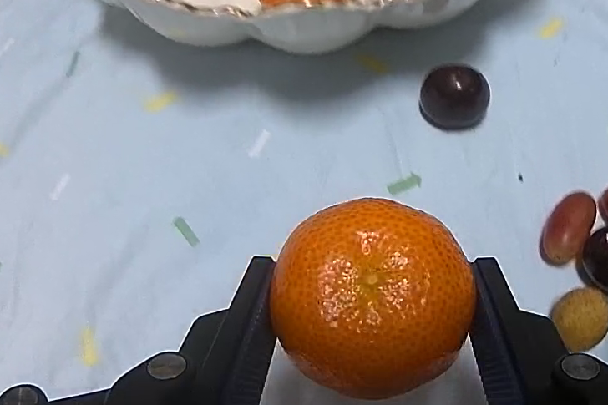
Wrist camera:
Prompt: Tell me if the mandarin near (x=371, y=282) would slide into a 0.69 inches opening without touching the sides.
Response: no

Prompt: The mandarin near (x=371, y=282) is how far from the camera? No need to be exact. Don't use digits.
Response: four inches

